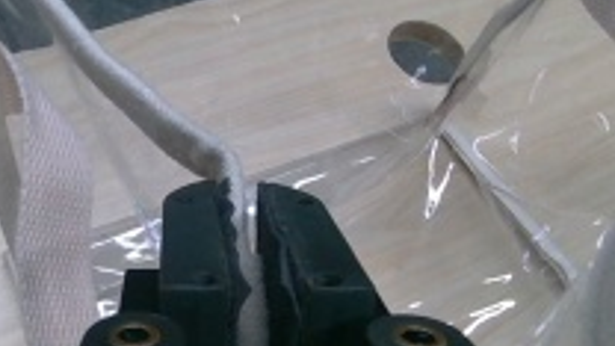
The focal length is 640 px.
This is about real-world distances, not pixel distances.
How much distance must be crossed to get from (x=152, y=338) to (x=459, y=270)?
28.4cm

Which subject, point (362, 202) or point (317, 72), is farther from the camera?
point (317, 72)

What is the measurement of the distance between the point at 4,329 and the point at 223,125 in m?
0.152

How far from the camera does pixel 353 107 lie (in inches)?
14.66

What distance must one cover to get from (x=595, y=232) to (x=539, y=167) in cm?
4.5

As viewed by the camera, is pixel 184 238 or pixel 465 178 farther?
pixel 465 178

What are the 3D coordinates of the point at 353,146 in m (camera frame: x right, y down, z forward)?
(0.023, -0.014, 0.358)

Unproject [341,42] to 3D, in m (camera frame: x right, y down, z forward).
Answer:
(0.018, -0.077, 0.397)

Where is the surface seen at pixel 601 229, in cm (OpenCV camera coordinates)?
(15.4, 3.1, 37.7)

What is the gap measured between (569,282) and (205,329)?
0.312 m

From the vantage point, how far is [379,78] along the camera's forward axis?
39.0 centimetres

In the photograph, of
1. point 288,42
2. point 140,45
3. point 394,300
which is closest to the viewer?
point 394,300

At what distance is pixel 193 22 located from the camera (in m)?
0.372

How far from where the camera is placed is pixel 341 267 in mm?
85

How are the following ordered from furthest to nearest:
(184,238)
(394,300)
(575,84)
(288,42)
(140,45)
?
(575,84) → (288,42) → (140,45) → (394,300) → (184,238)

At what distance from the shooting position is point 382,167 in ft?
1.170

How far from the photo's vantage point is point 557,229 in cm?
36.8

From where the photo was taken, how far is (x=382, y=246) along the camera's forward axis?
0.329m

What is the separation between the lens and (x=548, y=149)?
398 mm

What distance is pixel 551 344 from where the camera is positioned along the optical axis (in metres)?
0.330

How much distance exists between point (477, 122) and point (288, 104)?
11.1cm

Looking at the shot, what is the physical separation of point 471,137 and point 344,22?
10.2cm

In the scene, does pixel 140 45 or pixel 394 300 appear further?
pixel 140 45
